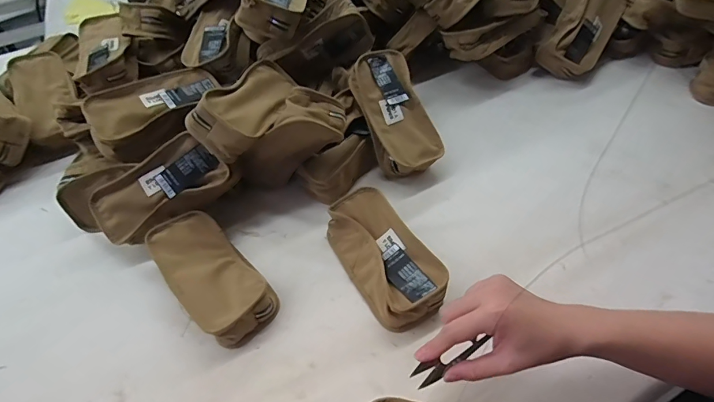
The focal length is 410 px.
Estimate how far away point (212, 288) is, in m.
0.483
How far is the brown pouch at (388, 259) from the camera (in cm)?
51.2
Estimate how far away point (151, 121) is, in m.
0.589
